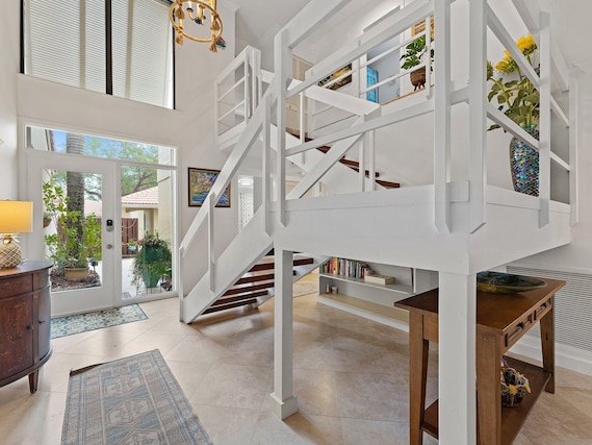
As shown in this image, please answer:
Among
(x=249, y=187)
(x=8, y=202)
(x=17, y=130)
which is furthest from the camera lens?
(x=249, y=187)

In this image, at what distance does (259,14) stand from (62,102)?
3481mm

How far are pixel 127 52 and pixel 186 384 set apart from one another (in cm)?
435

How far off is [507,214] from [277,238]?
121 cm

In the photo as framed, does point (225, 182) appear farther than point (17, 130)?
No

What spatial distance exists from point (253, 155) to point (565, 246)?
4.02 metres

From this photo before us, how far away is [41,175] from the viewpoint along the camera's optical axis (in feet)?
10.8

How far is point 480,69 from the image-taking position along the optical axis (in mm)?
997

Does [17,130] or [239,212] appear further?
[239,212]

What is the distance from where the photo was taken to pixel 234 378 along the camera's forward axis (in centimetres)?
219

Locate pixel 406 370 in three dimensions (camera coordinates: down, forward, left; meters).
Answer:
(1.17, 2.35, -0.87)

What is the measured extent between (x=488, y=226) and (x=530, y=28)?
1.52 metres

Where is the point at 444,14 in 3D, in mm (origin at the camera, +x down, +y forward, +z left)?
(-726, 1047, -517)

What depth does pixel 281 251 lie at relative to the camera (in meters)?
1.87

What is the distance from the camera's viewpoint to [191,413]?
180 cm

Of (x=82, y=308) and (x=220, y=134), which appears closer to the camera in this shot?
(x=82, y=308)

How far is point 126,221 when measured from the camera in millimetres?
3919

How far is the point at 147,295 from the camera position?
13.5 feet

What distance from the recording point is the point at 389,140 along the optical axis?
11.7 ft

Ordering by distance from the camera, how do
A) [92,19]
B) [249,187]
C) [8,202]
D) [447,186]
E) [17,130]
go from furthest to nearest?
[249,187], [92,19], [17,130], [8,202], [447,186]

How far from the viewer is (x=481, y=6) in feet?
3.28

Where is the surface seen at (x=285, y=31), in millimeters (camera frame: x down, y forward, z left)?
(-1131, 1734, 65)

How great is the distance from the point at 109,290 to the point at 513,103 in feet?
15.7
